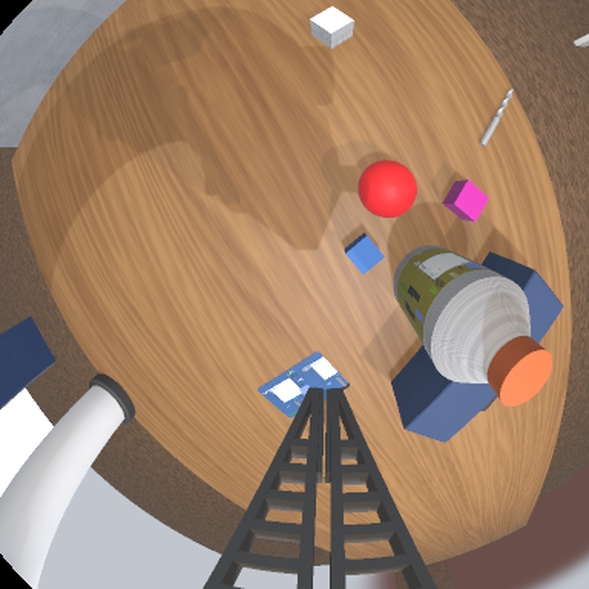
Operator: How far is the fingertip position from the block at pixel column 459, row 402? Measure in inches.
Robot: Around 5.5 in to the block at pixel column 459, row 402.
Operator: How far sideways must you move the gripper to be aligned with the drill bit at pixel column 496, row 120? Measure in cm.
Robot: Just about 14.9 cm to the right.
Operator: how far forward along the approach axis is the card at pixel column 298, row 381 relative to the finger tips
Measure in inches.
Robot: Roughly 4.9 in.
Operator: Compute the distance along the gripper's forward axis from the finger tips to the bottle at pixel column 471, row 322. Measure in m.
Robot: Estimated 0.015 m.
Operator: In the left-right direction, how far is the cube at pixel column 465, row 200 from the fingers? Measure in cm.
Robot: 10.5 cm to the right, roughly.
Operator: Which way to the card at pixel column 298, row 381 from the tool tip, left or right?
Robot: That's left.
